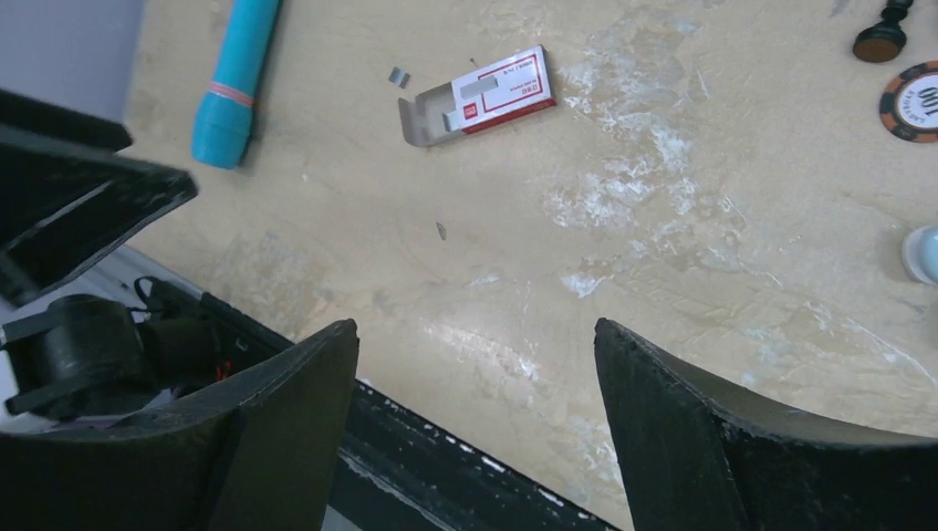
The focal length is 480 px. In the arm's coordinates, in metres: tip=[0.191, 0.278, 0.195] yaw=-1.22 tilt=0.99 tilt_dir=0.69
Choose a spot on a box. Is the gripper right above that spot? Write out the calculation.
Box: at (499, 93)
Spot straight below the gripper: (601, 335)
Error right in the image ~ -0.057 m
Error up in the image ~ 0.161 m
Image right, in the arm's axes = (cos(yaw), sin(yaw)) = (cos(-1.22), sin(-1.22)) = (0.344, -0.939)
Image up, in the arm's axes = (-sin(yaw), cos(yaw)) = (0.939, 0.344)
Move = error right * image right + error up * image up = -0.057 * (0.344, -0.939) + 0.161 * (0.939, 0.344) = (0.132, 0.109) m
New position = tip + move = (0.191, 0.278) + (0.132, 0.109) = (0.323, 0.387) m
Distance to move = sqrt(0.132**2 + 0.109**2) = 0.171 m
Lined up (within 0.02 m)? 0.171 >= 0.02, so no
